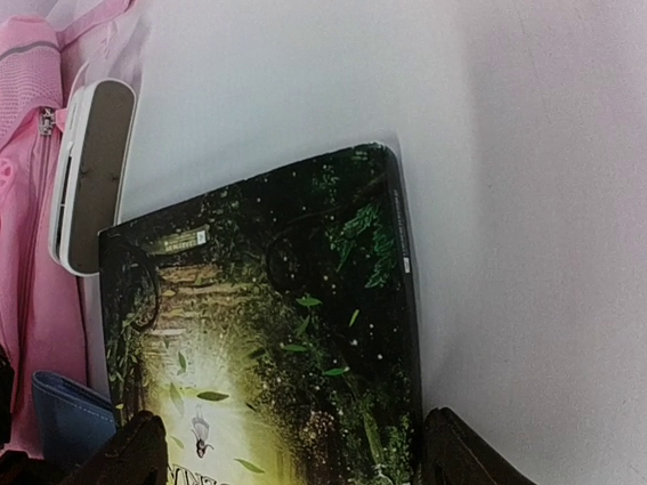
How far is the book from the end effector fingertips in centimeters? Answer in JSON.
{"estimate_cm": 4.4}
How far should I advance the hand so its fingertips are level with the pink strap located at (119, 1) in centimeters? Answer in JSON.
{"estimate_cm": 23.1}
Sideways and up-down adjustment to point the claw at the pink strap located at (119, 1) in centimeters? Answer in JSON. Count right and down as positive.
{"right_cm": -13.6, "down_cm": -13.7}
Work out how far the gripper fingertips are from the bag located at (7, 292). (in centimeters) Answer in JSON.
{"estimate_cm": 20.1}
